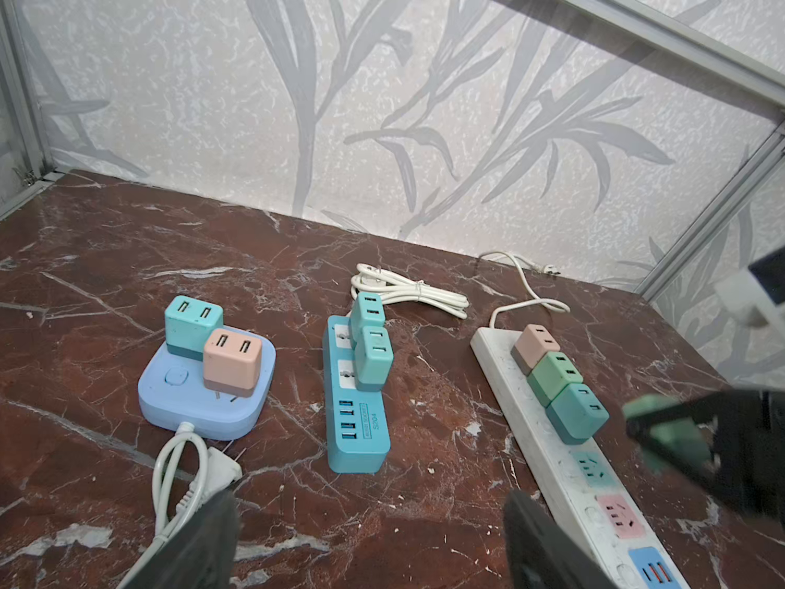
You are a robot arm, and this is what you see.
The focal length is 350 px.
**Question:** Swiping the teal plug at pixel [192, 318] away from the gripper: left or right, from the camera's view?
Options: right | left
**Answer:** left

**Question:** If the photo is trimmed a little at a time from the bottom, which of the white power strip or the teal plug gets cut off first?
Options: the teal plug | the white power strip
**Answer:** the white power strip

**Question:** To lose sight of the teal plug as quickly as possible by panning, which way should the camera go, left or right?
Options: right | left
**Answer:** right

